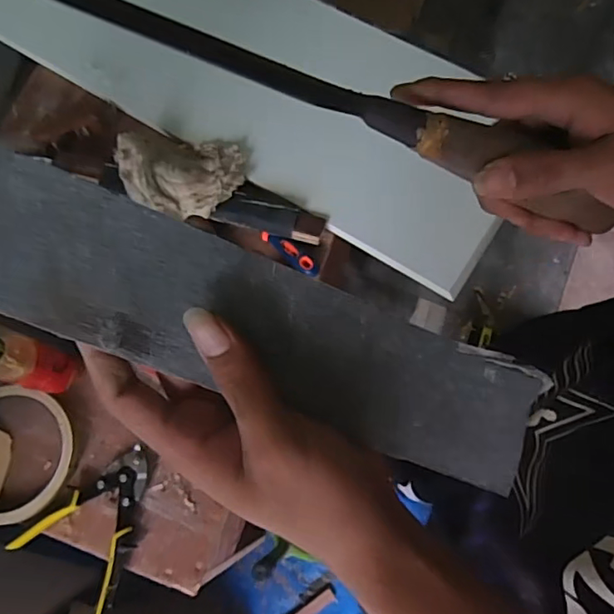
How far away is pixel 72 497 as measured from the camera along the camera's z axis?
69.9cm

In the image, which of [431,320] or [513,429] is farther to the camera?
[431,320]

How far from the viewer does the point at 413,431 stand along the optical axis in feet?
0.922

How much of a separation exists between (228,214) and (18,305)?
0.572m

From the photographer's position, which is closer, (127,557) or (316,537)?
(316,537)

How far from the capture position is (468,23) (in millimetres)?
1818

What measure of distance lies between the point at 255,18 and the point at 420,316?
857mm

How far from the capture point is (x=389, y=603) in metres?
0.258

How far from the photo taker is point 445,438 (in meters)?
0.284

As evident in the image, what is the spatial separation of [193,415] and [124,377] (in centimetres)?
3.6

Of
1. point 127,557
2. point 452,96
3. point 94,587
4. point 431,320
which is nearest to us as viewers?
point 452,96

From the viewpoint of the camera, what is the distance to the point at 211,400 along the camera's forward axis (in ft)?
0.837

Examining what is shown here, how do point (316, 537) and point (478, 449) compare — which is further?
point (478, 449)

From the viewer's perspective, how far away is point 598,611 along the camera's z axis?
0.251 m

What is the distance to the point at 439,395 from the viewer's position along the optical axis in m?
0.285

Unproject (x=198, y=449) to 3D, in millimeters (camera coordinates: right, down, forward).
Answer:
(-48, 63, 237)

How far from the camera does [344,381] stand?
0.893 feet

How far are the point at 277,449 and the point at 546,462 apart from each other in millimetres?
217

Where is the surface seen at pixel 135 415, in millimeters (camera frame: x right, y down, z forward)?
(-76, 49, 242)

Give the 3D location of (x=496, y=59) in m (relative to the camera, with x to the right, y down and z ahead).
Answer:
(0.632, -0.826, 1.809)

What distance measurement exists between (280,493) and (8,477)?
637mm

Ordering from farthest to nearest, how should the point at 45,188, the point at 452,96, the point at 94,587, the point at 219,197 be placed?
the point at 94,587
the point at 219,197
the point at 452,96
the point at 45,188

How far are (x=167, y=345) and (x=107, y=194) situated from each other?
0.072m
